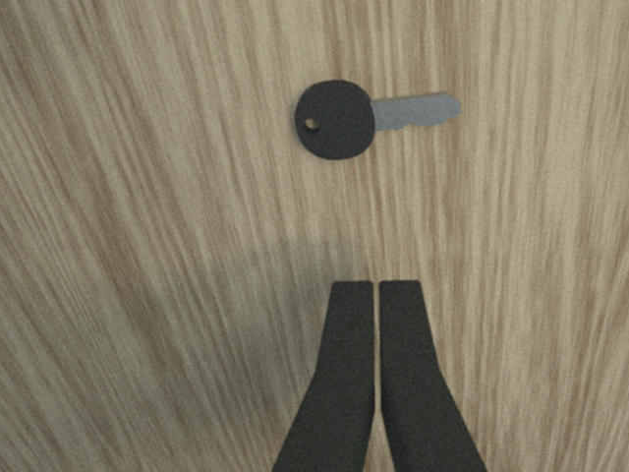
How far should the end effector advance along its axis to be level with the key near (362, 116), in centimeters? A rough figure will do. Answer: I'd say 3 centimeters.
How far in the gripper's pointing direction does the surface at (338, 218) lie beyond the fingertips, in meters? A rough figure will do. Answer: 0.03 meters ahead.
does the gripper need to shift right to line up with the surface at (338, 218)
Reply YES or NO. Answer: NO.
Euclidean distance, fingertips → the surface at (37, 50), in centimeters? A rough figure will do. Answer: It's 10 centimeters.
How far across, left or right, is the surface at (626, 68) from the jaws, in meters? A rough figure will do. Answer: It comes to 0.06 meters right.
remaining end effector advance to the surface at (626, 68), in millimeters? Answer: That'd be 29 millimeters.
